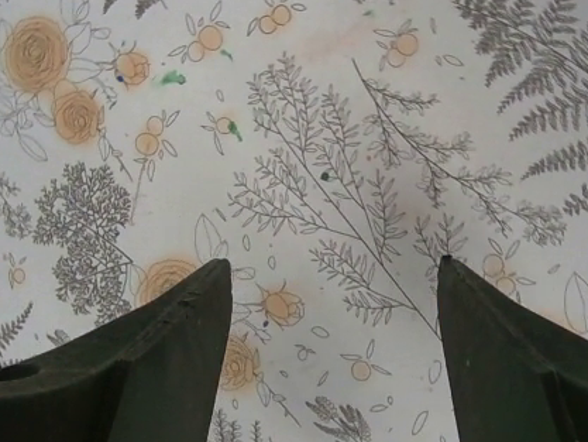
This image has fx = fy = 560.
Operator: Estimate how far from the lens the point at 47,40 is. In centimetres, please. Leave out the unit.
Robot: 29.4
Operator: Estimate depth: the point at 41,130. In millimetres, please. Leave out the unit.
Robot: 298
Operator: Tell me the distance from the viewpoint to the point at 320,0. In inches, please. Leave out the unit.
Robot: 9.9
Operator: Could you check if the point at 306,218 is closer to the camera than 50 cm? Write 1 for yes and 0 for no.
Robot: 1
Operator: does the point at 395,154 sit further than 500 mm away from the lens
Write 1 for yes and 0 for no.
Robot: 0
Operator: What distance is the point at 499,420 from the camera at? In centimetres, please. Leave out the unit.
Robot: 9.0
